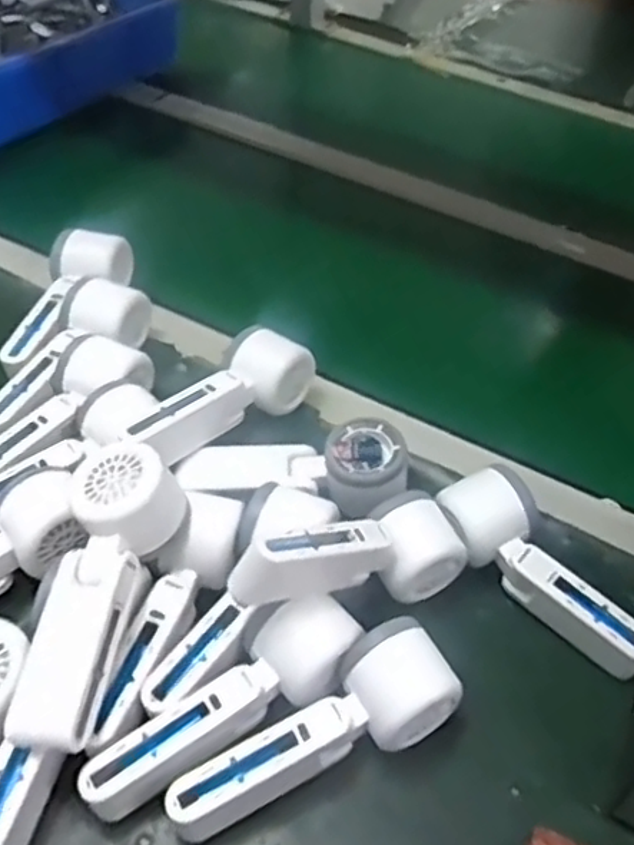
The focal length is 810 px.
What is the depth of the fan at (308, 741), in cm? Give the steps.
Edges: (182, 840), (436, 645)
Real size ≈ 18.2 cm
Apparent size = √((436 − 182)² + (840 − 645)²) = 320 px
Distance = focal length × real size ÷ apparent size = 810 × 18.2 ÷ 320 = 46.1 cm
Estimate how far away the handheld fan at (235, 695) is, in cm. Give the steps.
Edges: (94, 815), (346, 613)
Real size ≈ 18.7 cm
Apparent size = √((346 − 94)² + (815 − 613)²) = 323 px
Distance = focal length × real size ÷ apparent size = 810 × 18.7 ÷ 323 = 46.9 cm
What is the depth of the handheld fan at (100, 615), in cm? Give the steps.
Edges: (139, 442), (57, 750)
Real size ≈ 18.4 cm
Apparent size = √((139 − 57)² + (750 − 442)²) = 319 px
Distance = focal length × real size ÷ apparent size = 810 × 18.4 ÷ 319 = 46.7 cm
